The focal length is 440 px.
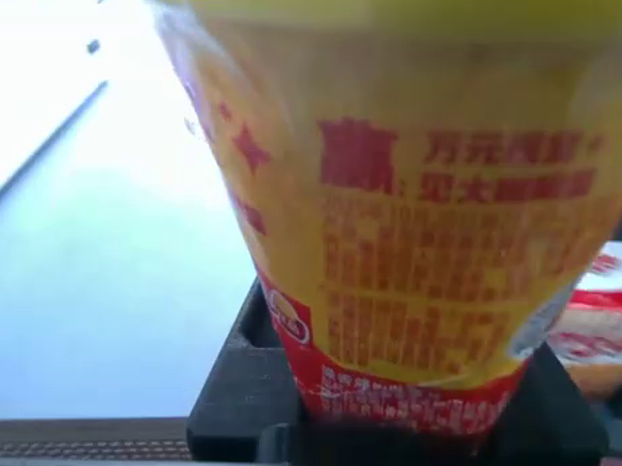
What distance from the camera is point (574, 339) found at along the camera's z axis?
234mm

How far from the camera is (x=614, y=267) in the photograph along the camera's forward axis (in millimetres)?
219

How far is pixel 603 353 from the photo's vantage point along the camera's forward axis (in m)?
0.239

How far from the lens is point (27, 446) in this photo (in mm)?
368

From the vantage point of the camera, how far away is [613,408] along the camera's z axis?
0.295m

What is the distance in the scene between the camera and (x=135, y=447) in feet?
1.259

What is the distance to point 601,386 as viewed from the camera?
261mm
